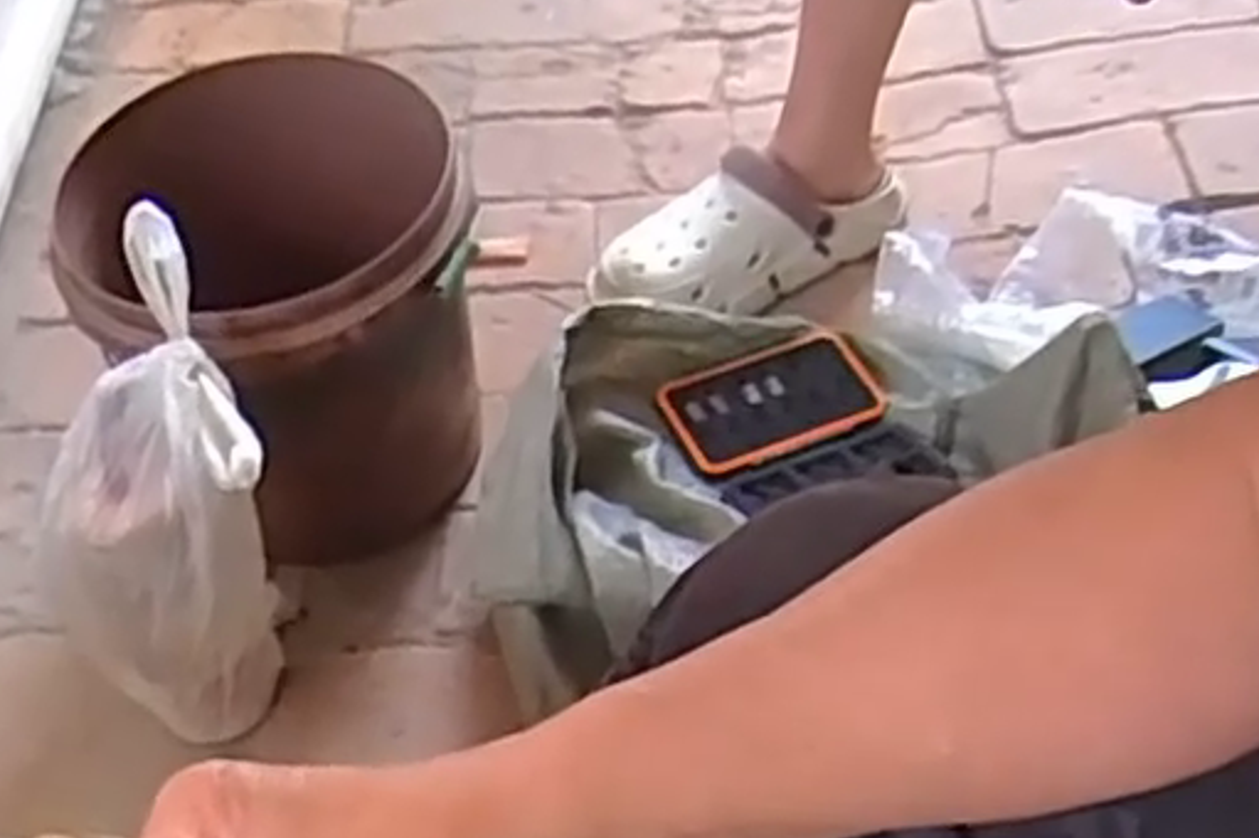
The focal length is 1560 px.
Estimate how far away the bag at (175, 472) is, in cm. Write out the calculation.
Opposite edges: (138, 200), (206, 745)
True size ~ 33.1 cm
Apparent size = sqrt((206 - 138)**2 + (745 - 200)**2) = 549 px
Depth = focal length * true size / apparent size = 1560 * 33.1 / 549 = 94.1 cm
